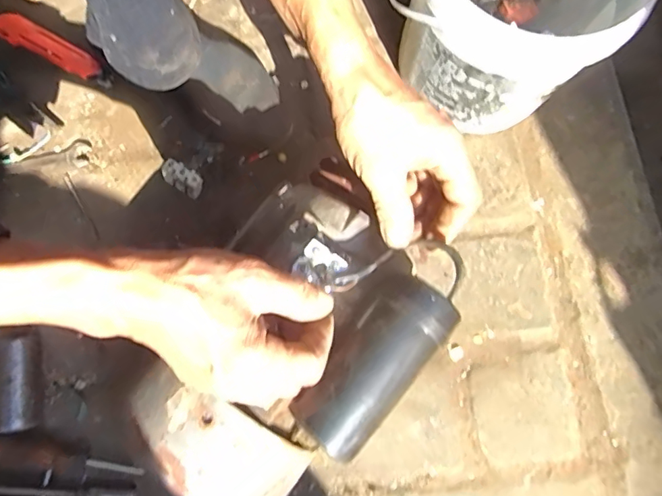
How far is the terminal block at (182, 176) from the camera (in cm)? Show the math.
Endpoints: (161, 165), (202, 190)
Actual span ≈ 5.3 cm
Span in pixels = sqrt((202 - 161)^2 + (190 - 165)^2) = 48 px
Focal length ≈ 490 px
Distance from the camera = focal length * actual span / span in pixels = 490 * 5.3 / 48 = 54.1 cm
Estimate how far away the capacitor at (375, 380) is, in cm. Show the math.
Endpoints: (431, 286), (312, 436)
Actual span ≈ 13.0 cm
Span in pixels = sqrt((431 - 312)^2 + (436 - 286)^2) = 191 px
Distance from the camera = focal length * actual span / span in pixels = 490 * 13.0 / 191 = 33.4 cm
